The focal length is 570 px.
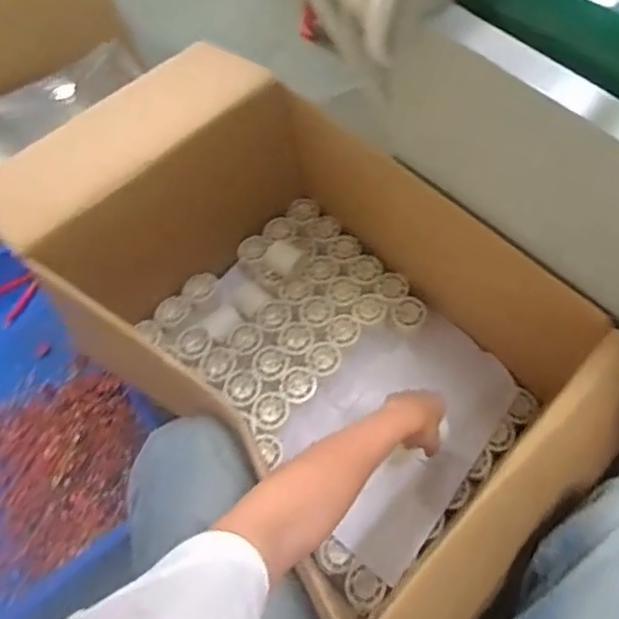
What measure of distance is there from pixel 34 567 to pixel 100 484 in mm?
145

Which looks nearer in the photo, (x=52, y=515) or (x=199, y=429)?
(x=199, y=429)

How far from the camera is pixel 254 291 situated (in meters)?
1.01

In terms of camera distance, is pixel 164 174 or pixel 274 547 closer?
pixel 274 547

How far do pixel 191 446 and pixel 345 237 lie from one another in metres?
0.50

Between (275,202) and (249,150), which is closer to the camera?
(249,150)

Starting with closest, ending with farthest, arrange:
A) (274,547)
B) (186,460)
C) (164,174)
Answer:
1. (274,547)
2. (186,460)
3. (164,174)

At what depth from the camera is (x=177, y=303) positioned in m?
1.01

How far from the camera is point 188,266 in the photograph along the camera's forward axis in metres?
0.99

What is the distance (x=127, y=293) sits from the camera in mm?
943

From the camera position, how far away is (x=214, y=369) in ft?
3.16

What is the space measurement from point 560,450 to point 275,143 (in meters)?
0.60

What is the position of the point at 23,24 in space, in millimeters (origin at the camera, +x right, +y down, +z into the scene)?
(-619, -627, 1283)

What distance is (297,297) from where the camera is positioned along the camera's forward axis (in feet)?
3.22

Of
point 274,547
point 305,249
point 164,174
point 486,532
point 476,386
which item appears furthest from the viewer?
point 305,249

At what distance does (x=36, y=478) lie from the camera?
109.0 cm

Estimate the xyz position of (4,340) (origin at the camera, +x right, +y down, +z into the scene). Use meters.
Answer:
(-0.588, 0.050, 1.241)

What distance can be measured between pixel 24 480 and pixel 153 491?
0.56m

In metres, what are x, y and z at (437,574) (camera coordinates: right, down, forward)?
(0.122, 0.241, 0.551)

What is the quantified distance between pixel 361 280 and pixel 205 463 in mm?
435

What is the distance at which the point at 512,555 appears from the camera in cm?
63.3

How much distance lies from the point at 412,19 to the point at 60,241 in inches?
21.06

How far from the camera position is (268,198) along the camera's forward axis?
99.0cm
